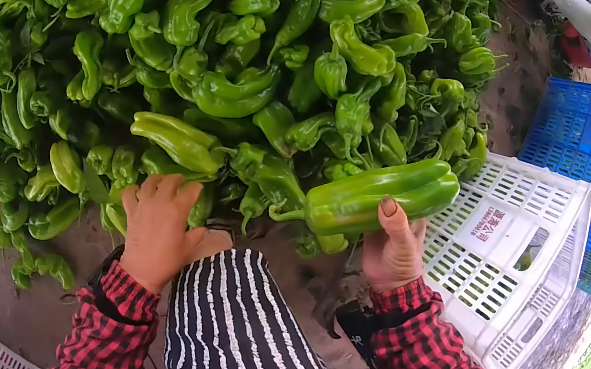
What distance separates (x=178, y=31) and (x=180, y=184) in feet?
0.596

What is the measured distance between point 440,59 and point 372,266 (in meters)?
0.466

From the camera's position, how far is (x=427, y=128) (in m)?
0.469

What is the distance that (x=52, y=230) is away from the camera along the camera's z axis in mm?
396

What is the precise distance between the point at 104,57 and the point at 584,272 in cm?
202.5

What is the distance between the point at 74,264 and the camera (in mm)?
462

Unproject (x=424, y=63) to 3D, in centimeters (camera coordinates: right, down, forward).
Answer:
(25.4, -24.4, 51.1)

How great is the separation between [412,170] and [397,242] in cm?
6.9

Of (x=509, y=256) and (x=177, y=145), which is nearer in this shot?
(x=177, y=145)

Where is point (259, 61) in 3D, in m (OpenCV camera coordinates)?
(-0.051, -0.174, 0.391)

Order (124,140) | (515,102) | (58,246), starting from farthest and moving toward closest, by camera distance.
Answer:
(515,102) > (58,246) > (124,140)

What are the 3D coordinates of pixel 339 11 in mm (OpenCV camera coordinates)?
(55, -230, 339)

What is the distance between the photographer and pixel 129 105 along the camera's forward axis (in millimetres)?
409

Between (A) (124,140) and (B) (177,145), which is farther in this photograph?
(A) (124,140)

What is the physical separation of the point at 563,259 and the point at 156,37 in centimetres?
105.6

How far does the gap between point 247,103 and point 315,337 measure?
613mm

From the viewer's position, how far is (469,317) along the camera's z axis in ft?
1.308

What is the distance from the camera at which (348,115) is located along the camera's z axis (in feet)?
1.187

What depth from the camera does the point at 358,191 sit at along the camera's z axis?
26.9cm

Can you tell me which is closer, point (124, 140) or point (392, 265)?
point (392, 265)

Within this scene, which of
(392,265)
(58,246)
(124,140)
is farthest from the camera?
(58,246)

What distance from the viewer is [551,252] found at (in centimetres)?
35.0

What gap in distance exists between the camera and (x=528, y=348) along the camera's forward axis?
23.60 inches
